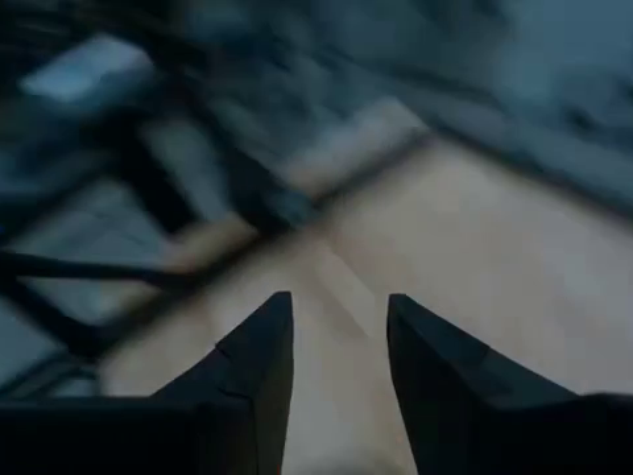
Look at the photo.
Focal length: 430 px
<question>Need the farther of pixel (377, 81) and pixel (388, 236) from the camera.</question>
<answer>pixel (377, 81)</answer>
<question>So how far away from us is pixel (371, 25) in this picture (m)? Roughly is fine. Digits only.</question>
<answer>2.92</answer>
<question>Camera distance of pixel (371, 383) (m)? Roughly is fine. Digits only.</question>
<answer>0.50</answer>
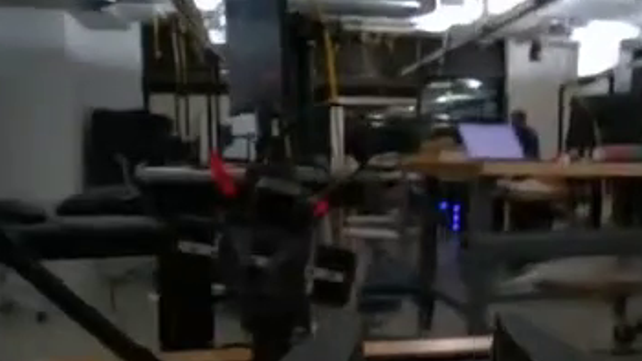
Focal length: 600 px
<question>Need the farther of pixel (87, 68) and pixel (580, 228) from the camera.</question>
<answer>pixel (87, 68)</answer>
<question>So how far away from us is pixel (622, 98) in this picture (m)? Roughly is fine. Digits only.</question>
<answer>3.93</answer>
<question>Camera distance of pixel (553, 319) (m)? Roughly is fine. Digits only.</question>
<answer>3.30</answer>
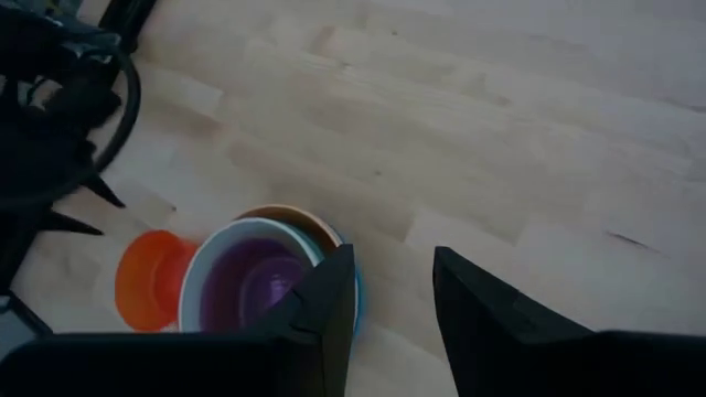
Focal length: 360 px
<question>Need the farther of pixel (188, 143) and pixel (387, 205) from the camera.</question>
<answer>pixel (188, 143)</answer>
<question>So how far away from us is pixel (567, 246) in this picture (m)? Roughly is fine. Digits only.</question>
<answer>0.33</answer>
<question>Camera distance of pixel (153, 247) (m)? Roughly is fine. Digits only.</question>
<answer>0.46</answer>
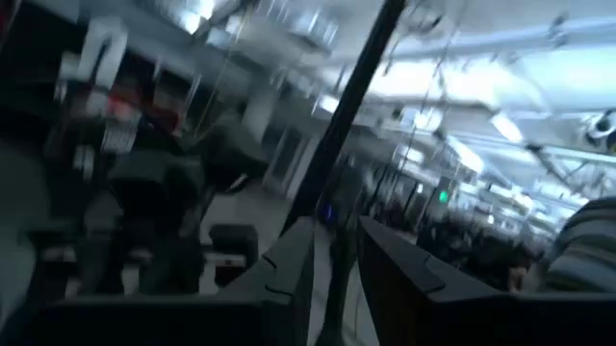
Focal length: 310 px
<question>Need the farther of pixel (601, 245) and pixel (412, 25) from the camera.</question>
<answer>pixel (412, 25)</answer>
<question>So how far away from us is pixel (303, 140) in this picture (m)? Roughly is fine. Digits only.</question>
<answer>5.48</answer>
<question>Camera distance of pixel (331, 60) (m)? Roughly is fine. Digits only.</question>
<answer>3.94</answer>
